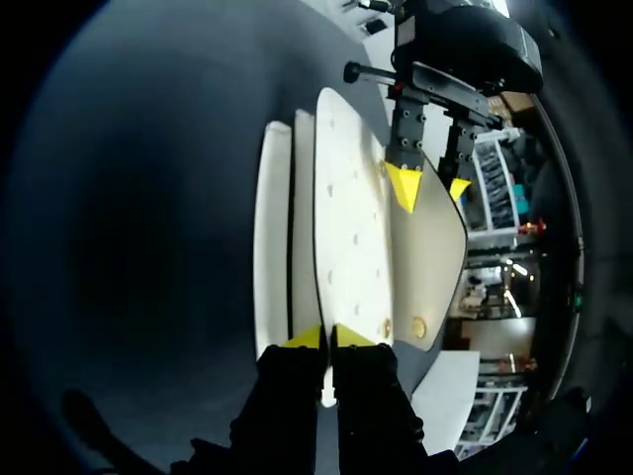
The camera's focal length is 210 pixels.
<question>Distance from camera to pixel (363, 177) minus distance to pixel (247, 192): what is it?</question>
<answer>2.4 centimeters</answer>
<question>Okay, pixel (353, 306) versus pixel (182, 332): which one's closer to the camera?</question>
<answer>Pixel (182, 332)</answer>
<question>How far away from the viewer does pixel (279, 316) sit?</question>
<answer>13.1 centimeters</answer>
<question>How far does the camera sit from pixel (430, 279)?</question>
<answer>15.0 centimeters</answer>
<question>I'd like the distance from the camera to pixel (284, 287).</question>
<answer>13.6 centimeters</answer>
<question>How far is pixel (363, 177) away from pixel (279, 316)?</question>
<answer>11.9 centimeters</answer>
